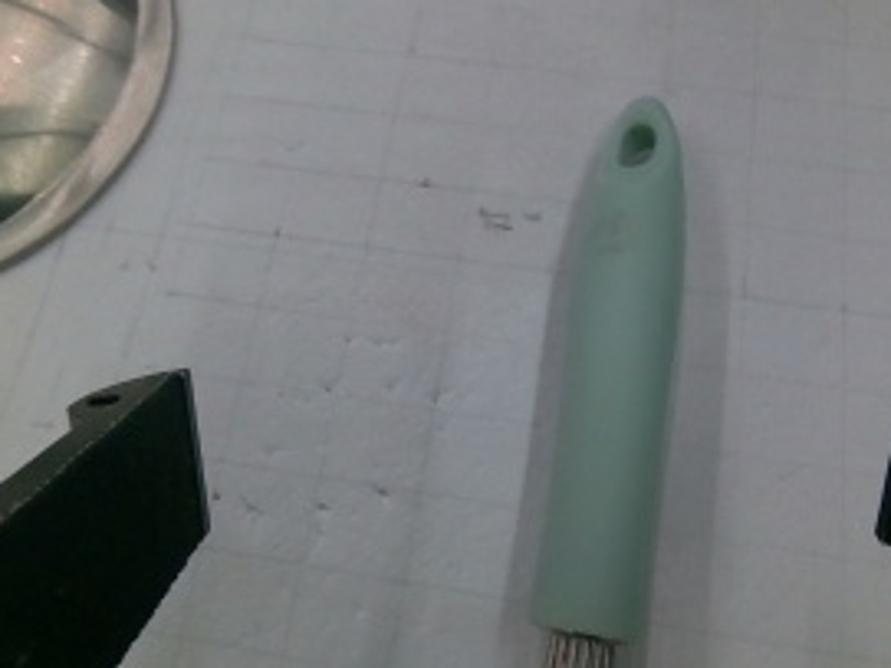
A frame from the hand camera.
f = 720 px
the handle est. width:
0.9 in
